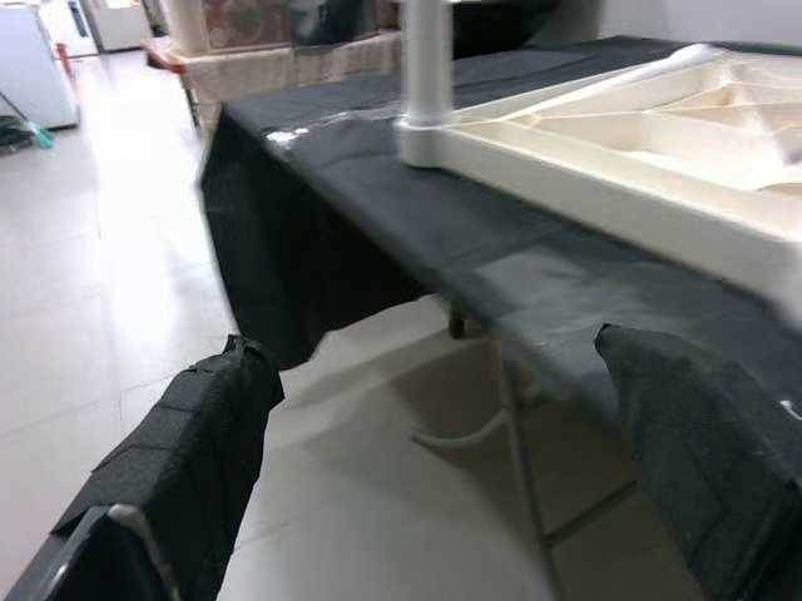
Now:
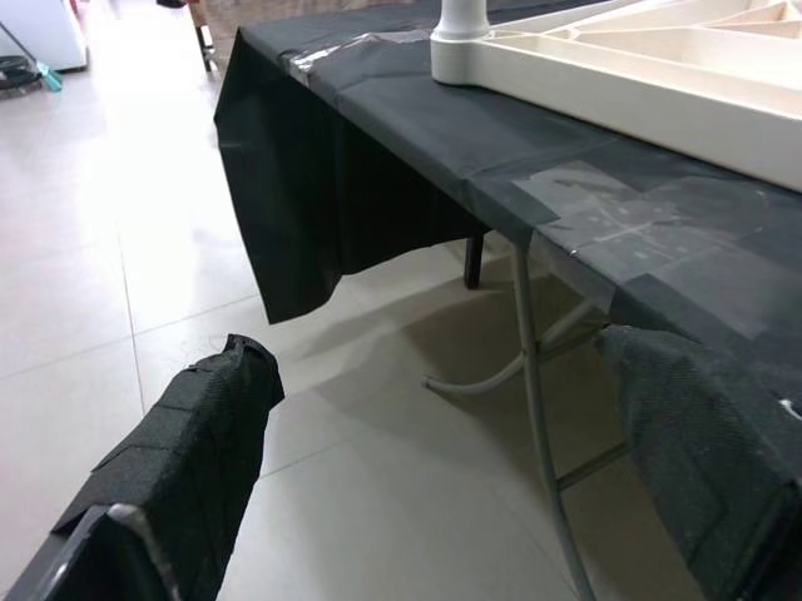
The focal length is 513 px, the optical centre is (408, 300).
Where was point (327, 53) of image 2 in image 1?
[306, 131]
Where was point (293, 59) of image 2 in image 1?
[274, 136]
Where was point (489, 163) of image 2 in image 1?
[455, 250]
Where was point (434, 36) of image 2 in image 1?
[402, 123]
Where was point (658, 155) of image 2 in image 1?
[613, 240]
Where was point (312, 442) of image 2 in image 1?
[299, 502]
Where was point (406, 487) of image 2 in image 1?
[394, 547]
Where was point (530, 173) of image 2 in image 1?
[494, 260]
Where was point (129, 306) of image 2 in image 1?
[114, 363]
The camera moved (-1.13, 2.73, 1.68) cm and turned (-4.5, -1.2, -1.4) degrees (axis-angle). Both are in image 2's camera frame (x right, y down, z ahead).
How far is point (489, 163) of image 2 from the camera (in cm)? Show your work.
Same point in image 1: (455, 250)
Lens distortion: small
Corrected for the turn = (455, 250) rotated by (4.5, 1.2, 1.4) degrees = (468, 210)
Disparity in y = 210 - 163 = 47 px
Pixels from centre = 210 - 300 = -90 px
Depth = (focal length × move down - pixels from centre × move ahead) / disparity = (513 × 2.73 - (-90) × 1.68) / 47 = (1400.49 - (-151.2)) / 47 = 1551.69 / 47 = 33.0 cm
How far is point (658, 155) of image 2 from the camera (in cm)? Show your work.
Same point in image 1: (613, 240)
Lens distortion: small
Corrected for the turn = (613, 240) rotated by (4.5, 1.2, 1.4) degrees = (630, 203)
Disparity in y = 203 - 155 = 48 px
Pixels from centre = 203 - 300 = -97 px
Depth = (focal length × move down - pixels from centre × move ahead) / disparity = (513 × 2.73 - (-97) × 1.68) / 48 = (1400.49 - (-162.96)) / 48 = 1563.45 / 48 = 32.6 cm
